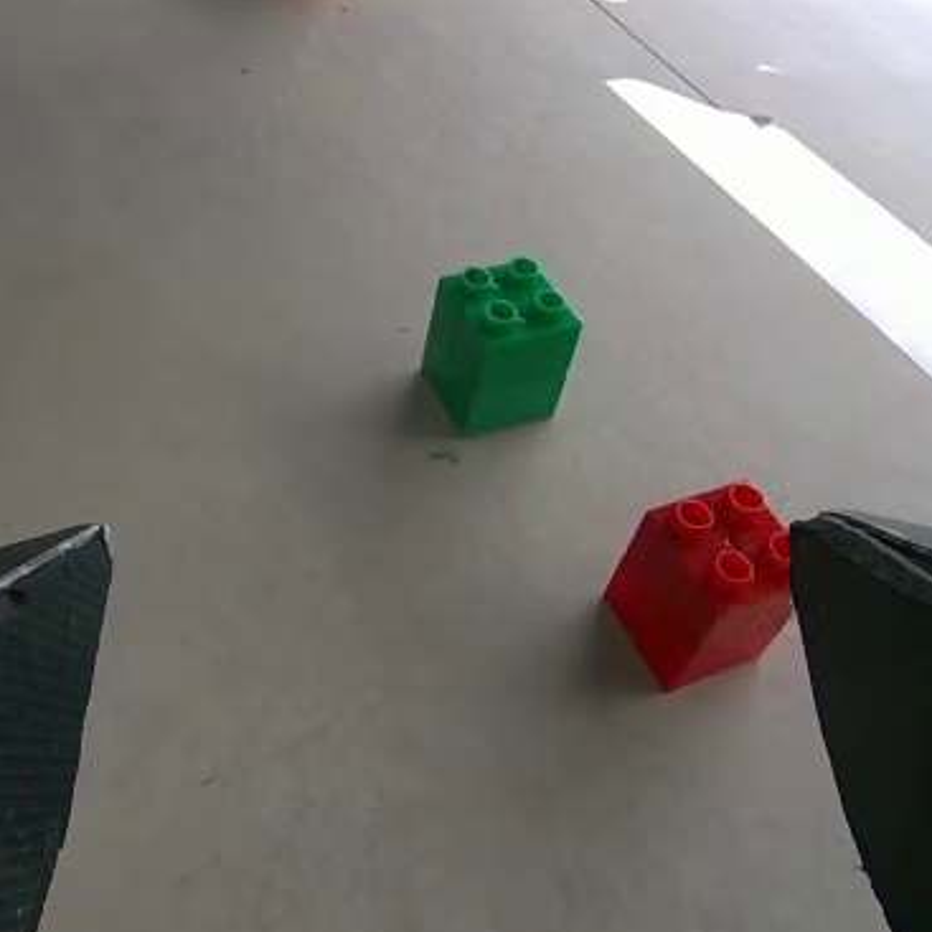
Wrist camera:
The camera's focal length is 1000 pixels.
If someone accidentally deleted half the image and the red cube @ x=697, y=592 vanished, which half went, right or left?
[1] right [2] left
[1] right
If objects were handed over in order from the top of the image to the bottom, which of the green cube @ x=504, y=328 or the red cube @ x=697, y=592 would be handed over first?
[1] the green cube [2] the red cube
[1] the green cube
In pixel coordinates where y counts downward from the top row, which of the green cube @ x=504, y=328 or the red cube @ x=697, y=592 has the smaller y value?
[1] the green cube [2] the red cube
[1] the green cube
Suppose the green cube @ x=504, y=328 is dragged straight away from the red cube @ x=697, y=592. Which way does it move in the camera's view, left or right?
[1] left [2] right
[1] left
